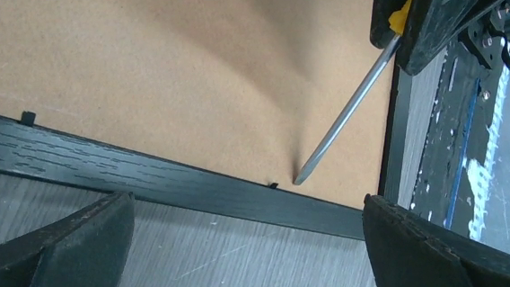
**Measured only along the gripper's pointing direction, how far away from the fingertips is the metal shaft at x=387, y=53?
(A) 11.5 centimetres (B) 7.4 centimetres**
B

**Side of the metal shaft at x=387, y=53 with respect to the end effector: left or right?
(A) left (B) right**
B

